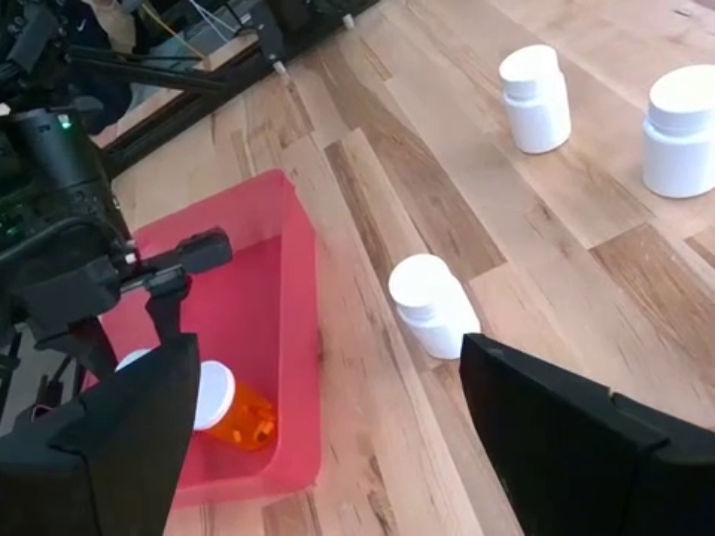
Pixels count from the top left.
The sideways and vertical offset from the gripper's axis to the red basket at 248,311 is 50 millimeters left and 133 millimeters down.
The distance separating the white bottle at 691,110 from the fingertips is 263 millimeters.
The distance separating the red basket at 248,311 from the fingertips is 331 millimeters.
